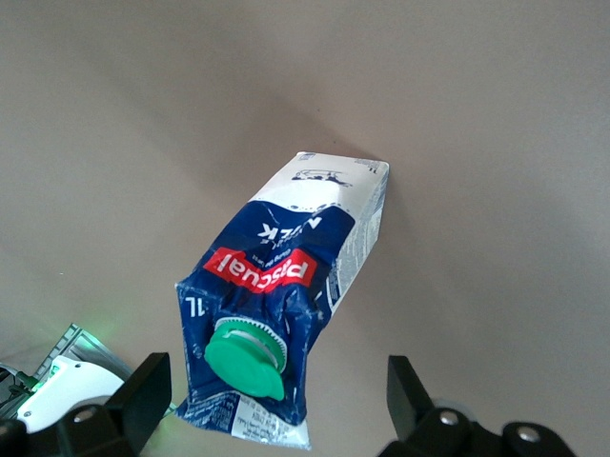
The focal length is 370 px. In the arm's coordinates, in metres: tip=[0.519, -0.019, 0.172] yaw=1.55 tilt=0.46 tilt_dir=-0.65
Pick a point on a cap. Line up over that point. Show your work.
Cap: at (246, 356)
Spot straight below the gripper: (282, 364)
Offset right in the image ≈ -0.005 m
Offset up in the image ≈ 0.029 m
Image right, in the arm's axes = (cos(yaw), sin(yaw)) = (cos(1.55), sin(1.55)) = (0.021, 1.000)
Image up, in the arm's axes = (-sin(yaw), cos(yaw)) = (-1.000, 0.021)
Move = offset right * image right + offset up * image up = -0.005 * (0.021, 1.000) + 0.029 * (-1.000, 0.021) = (-0.029, -0.004) m
Goal = tip + move = (0.519, -0.019) + (-0.029, -0.004) = (0.490, -0.023) m
Distance to move = sqrt((-0.029)^2 + (-0.004)^2) = 0.029 m
Lined up before the move (within 0.02 m)? 0.029 >= 0.02, so no
